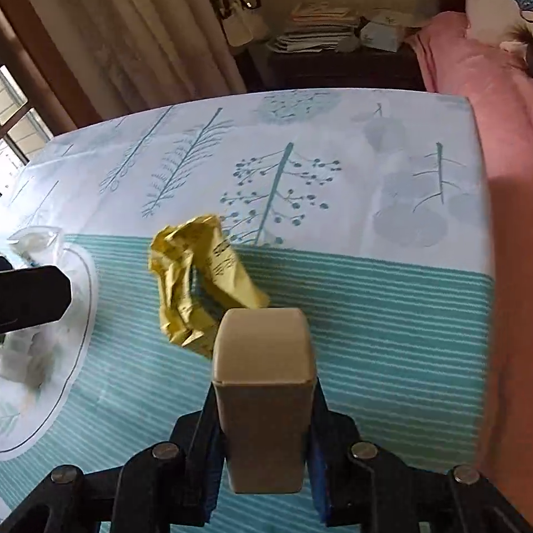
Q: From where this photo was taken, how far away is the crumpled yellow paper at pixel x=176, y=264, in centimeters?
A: From the lens, the crumpled yellow paper at pixel x=176, y=264 is about 16 cm away.
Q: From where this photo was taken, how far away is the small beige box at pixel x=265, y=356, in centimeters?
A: From the lens, the small beige box at pixel x=265, y=356 is about 9 cm away.
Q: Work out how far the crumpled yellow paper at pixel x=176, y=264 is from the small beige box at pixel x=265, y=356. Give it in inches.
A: Taking depth into account, the crumpled yellow paper at pixel x=176, y=264 and the small beige box at pixel x=265, y=356 are 3 in apart.
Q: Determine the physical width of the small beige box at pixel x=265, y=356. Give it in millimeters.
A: From the image, the width of the small beige box at pixel x=265, y=356 is estimated at 25 mm.
